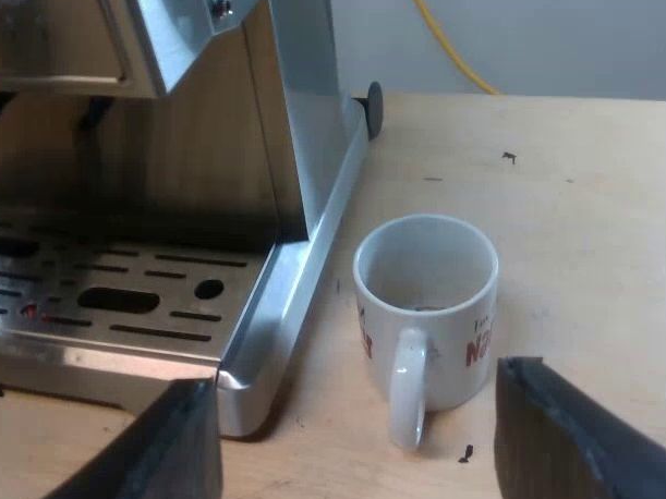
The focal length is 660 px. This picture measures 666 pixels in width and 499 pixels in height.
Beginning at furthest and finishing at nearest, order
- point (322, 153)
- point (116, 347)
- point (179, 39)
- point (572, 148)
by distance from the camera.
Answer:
point (572, 148) → point (322, 153) → point (116, 347) → point (179, 39)

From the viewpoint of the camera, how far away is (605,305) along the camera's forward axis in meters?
0.46

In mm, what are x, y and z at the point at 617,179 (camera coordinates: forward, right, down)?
(552, 235, -58)

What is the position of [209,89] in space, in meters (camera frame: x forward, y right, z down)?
(0.392, -0.071, -0.093)

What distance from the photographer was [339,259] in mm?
516

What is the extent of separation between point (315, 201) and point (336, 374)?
120mm

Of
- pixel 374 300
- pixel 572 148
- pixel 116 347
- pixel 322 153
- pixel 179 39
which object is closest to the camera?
pixel 179 39

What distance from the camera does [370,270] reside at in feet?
1.29

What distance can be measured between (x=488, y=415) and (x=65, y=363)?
25.6cm

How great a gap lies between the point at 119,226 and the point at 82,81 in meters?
0.22

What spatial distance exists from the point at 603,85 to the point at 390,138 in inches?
24.52

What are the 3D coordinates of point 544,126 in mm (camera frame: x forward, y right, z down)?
(615, 194, -113)

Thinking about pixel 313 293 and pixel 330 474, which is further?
pixel 313 293

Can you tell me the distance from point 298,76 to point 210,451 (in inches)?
13.13

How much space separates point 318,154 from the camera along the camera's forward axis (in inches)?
18.33

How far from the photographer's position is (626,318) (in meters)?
0.45

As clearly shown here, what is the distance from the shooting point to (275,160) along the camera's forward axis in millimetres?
421

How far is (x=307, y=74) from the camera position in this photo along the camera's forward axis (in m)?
0.44

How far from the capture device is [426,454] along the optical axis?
0.39 m

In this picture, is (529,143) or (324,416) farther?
(529,143)

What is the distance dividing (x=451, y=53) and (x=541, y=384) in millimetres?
1057

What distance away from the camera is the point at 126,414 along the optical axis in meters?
0.43

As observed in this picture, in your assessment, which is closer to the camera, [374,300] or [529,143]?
[374,300]
